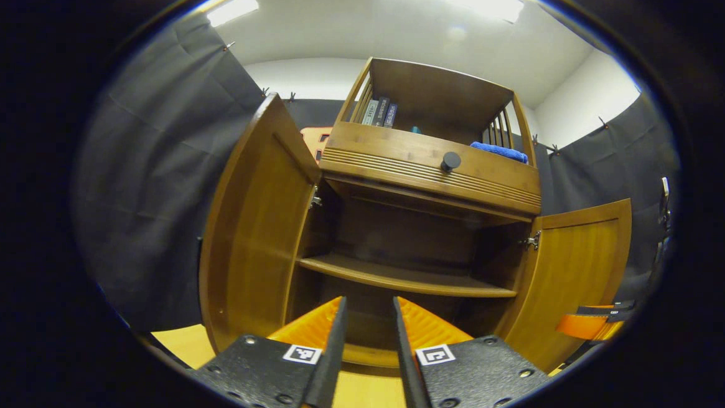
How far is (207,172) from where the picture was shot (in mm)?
725

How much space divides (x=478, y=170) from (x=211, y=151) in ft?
3.491

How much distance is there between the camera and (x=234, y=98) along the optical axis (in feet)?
2.511

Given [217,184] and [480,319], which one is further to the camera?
[217,184]

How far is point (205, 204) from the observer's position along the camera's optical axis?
2.408 feet

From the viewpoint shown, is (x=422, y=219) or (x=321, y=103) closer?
(x=422, y=219)

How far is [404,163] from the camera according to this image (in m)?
0.365

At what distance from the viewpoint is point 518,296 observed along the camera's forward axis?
28.9 cm

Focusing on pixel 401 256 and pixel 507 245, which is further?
pixel 401 256

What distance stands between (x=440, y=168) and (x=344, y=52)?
2.228 metres

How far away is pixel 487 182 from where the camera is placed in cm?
34.4

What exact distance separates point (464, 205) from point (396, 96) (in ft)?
2.012

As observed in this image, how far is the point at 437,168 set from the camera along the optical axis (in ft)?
1.174

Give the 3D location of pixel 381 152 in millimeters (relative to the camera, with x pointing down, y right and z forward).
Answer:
(-112, 36, 373)

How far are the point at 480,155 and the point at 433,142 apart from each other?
0.109 metres

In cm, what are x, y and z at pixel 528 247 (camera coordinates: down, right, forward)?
(11.5, 37.1, 32.4)

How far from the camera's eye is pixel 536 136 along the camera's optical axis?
35.24 inches

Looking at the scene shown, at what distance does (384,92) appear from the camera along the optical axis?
691 millimetres

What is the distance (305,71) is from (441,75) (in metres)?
1.686

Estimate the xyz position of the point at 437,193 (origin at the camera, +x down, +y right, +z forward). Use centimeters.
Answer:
(-2.2, 14.1, 35.6)

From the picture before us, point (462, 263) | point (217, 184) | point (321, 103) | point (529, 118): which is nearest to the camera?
point (462, 263)

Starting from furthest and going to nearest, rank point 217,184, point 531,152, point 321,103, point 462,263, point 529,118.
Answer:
point 529,118
point 321,103
point 217,184
point 462,263
point 531,152

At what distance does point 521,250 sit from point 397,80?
2.447 feet
